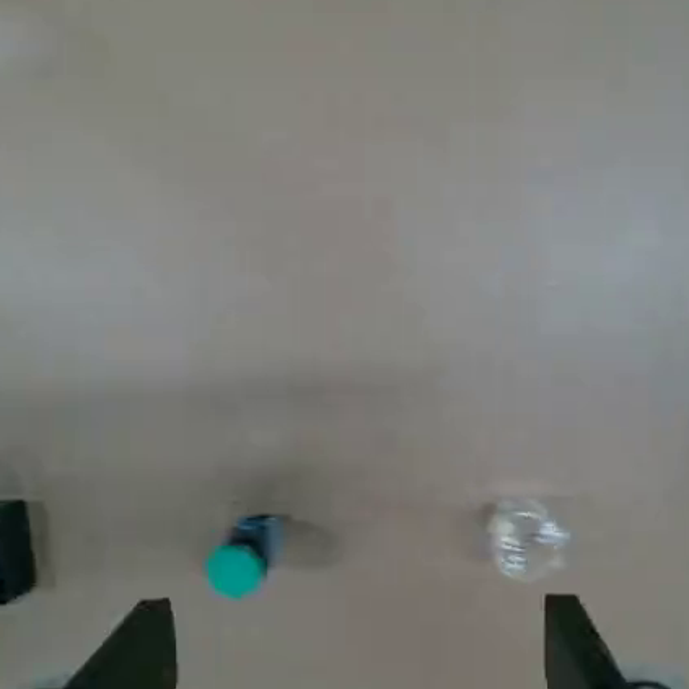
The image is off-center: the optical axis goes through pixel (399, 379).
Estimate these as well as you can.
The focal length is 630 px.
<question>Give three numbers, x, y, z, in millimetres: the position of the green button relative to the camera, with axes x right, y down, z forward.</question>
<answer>(-111, 126, 433)</answer>
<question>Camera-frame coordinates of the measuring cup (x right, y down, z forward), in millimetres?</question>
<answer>(99, 124, 495)</answer>
